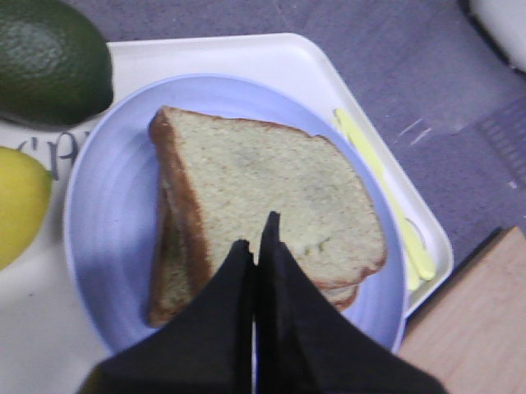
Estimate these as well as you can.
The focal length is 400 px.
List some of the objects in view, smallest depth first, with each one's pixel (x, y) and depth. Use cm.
- yellow lemon: [25, 185], 17.6 cm
- white tray: [48, 344], 18.9 cm
- bread slice: [170, 291], 20.3 cm
- bread slice: [222, 178], 20.4 cm
- blue plate: [110, 212], 23.4 cm
- yellow plastic knife: [422, 266], 33.3 cm

